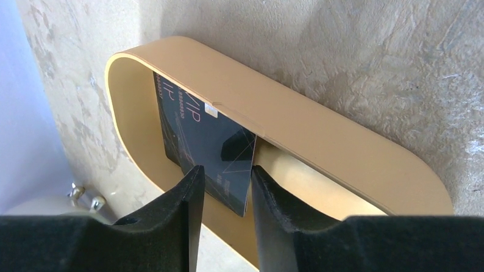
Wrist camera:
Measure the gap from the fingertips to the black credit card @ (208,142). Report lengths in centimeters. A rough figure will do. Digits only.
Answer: 2
